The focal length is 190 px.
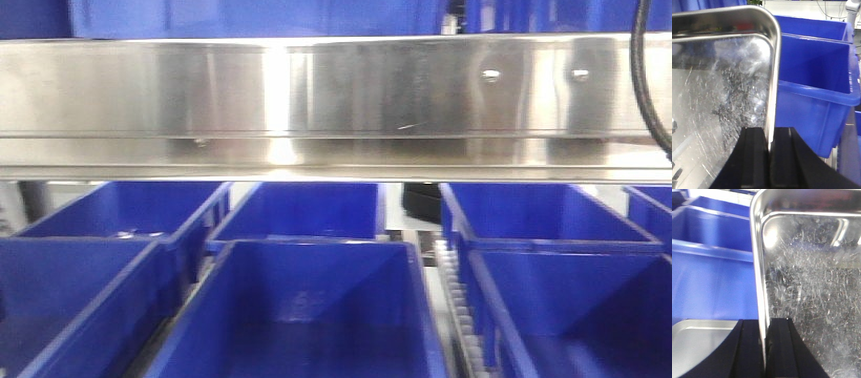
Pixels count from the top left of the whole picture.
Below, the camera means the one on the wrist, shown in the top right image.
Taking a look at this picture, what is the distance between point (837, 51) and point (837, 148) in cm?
30.3

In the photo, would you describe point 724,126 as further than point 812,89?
No

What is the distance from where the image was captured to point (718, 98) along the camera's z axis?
169 mm

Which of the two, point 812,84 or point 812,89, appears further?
point 812,84

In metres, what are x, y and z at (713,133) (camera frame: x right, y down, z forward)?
(-0.045, 0.033, 0.167)

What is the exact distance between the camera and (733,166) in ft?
0.273

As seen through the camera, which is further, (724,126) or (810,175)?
(724,126)

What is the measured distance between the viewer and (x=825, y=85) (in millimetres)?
662

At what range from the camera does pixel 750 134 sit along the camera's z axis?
0.109 m

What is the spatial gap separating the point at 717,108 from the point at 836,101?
0.761ft

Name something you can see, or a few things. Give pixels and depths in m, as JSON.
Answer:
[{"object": "blue bins", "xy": [815, 99], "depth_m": 0.351}]

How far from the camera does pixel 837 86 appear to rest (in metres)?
0.547

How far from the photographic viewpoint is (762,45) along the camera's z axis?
182mm

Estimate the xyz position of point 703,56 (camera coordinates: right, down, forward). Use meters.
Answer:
(-0.059, -0.036, 0.181)

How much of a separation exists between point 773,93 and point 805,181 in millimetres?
86

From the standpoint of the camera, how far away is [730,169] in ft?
0.267

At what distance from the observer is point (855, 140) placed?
1.430ft
